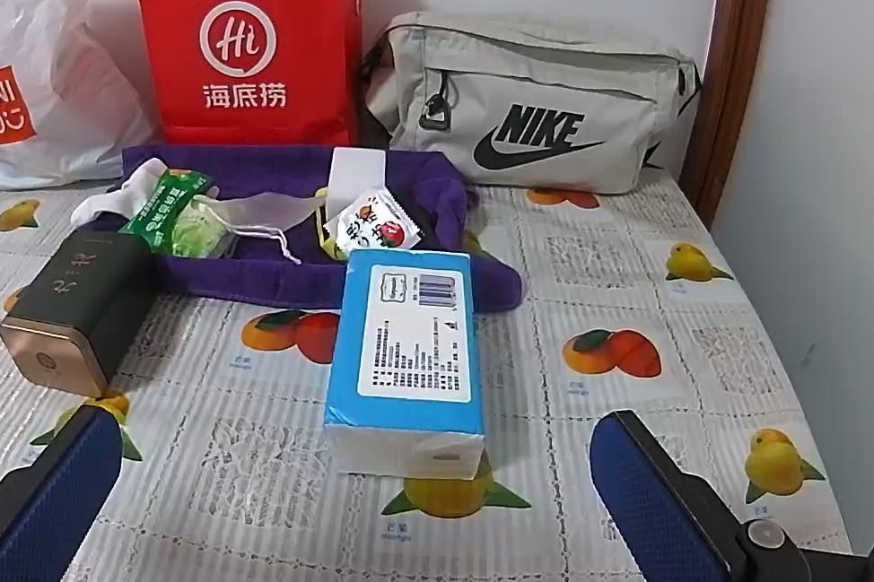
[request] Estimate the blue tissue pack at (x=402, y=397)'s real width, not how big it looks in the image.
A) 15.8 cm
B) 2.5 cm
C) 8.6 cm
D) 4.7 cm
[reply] C
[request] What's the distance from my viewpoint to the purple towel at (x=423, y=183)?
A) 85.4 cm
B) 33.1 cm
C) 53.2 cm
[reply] C
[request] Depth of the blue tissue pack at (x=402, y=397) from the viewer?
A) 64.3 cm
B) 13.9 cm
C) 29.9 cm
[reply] C
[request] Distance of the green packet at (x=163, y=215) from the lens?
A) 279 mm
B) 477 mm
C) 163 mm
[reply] B
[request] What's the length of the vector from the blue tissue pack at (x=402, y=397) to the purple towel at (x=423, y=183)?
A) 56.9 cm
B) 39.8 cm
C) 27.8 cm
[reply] C
